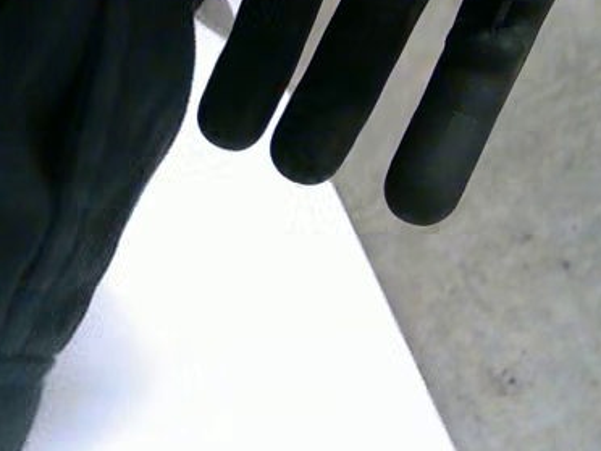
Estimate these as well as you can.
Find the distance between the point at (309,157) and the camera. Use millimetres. Approximately 133 millimetres.
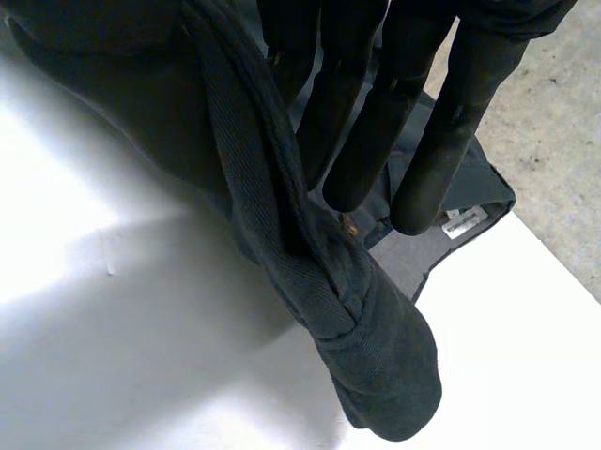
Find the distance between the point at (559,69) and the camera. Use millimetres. Approximately 535 millimetres.
